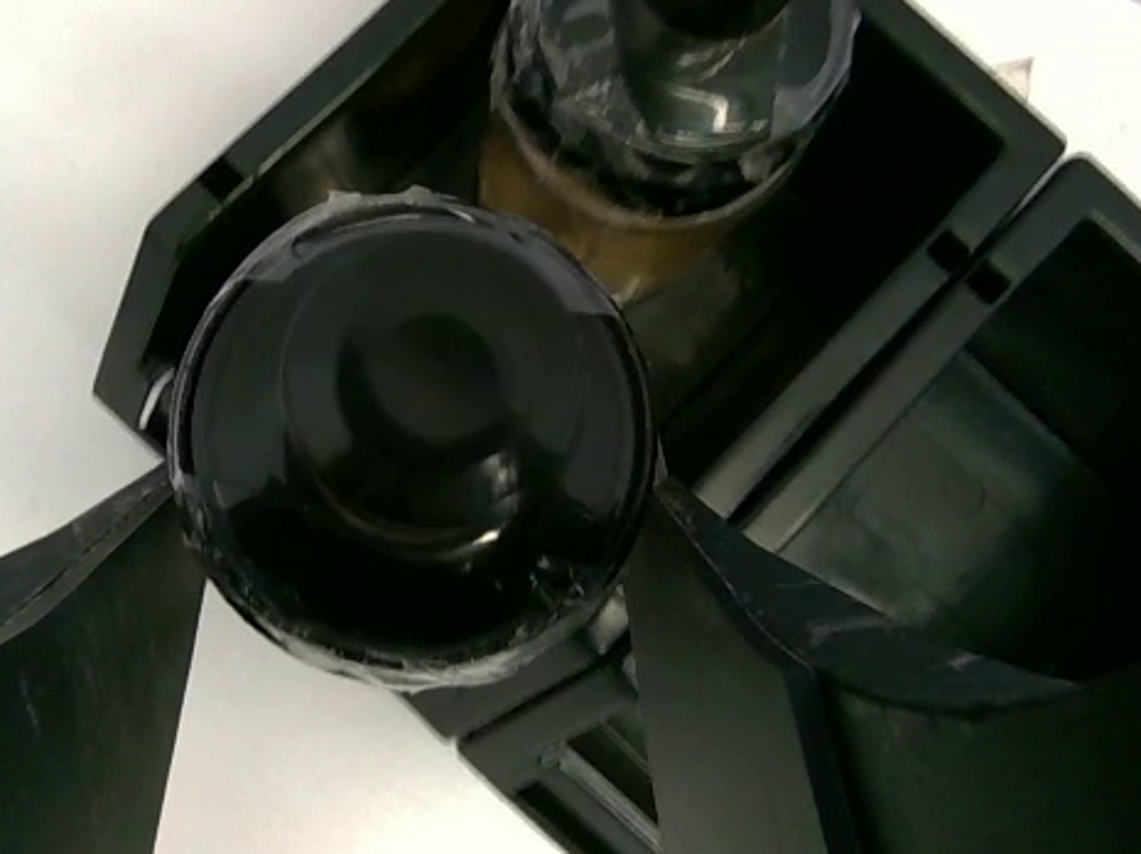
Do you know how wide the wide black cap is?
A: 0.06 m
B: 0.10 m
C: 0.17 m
A: 0.06 m
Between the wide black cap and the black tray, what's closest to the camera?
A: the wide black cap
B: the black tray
A: the wide black cap
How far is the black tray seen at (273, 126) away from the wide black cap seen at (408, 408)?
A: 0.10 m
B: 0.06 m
A: 0.10 m
